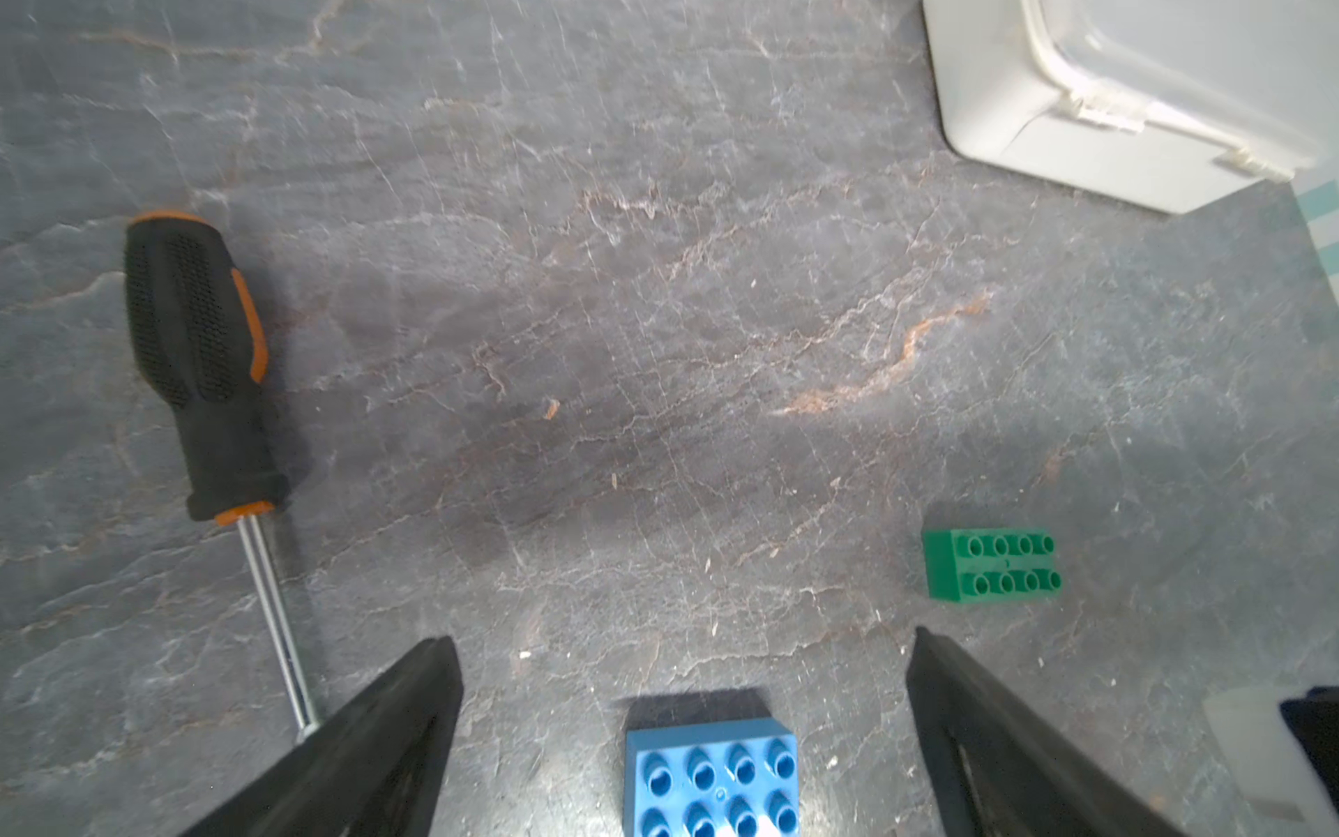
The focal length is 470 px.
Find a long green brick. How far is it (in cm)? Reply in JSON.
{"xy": [991, 563], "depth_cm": 22.6}
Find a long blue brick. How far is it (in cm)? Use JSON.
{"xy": [714, 780], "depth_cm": 16.5}
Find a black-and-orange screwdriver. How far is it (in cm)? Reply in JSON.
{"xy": [200, 362], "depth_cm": 14.4}
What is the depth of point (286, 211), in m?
0.187
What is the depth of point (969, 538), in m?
0.222
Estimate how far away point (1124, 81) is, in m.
0.254
